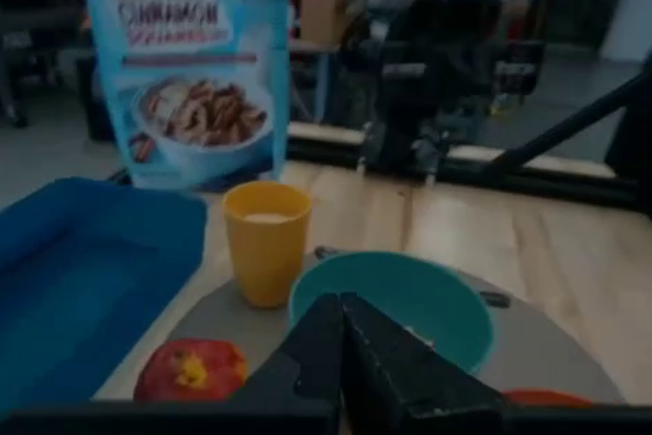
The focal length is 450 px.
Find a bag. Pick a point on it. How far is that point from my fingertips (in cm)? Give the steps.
Where the fingertips would meet: at (346, 318), depth: about 11.0 cm
Bag: at (190, 38), depth: about 53.7 cm
Ahead = object depth - fingertip depth = 53.7 - 11.0 = 42.7 cm
Right of the fingertips: about -14.5 cm
Down from the fingertips: about -25.9 cm
Distance = sqrt(ahead^2 + right^2 + down^2) = sqrt(42.7^2 + (-14.5)^2 + (-25.9)^2) = 52.0 cm
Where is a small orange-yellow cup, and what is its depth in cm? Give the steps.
Position in the image: (267, 206)
Opposite edges: (252, 304), (270, 182)
Apparent span = sqrt((270 - 252)^2 + (304 - 182)^2) = 123 px
True span: about 11.8 cm
Depth = focal length * true span / apparent span = 450 * 11.8 / 123 = 43.2 cm
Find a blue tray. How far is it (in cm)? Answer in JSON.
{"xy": [0, 325], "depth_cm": 39.9}
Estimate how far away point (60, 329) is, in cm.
40.0
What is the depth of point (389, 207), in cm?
63.0
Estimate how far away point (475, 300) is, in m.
0.35
